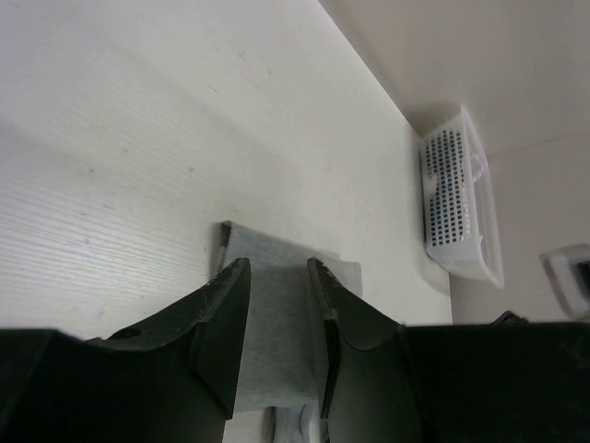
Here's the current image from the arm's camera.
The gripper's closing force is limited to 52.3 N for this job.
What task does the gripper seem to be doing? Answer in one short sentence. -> It seems to be handling a folded grey cloth.
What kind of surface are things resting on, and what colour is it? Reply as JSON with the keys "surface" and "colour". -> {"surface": "table", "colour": "white"}
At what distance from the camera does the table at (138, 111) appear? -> 261 mm
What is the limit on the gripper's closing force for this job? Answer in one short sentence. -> The closing force is limited to 52.3 N.
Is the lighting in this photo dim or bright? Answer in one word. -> Dim
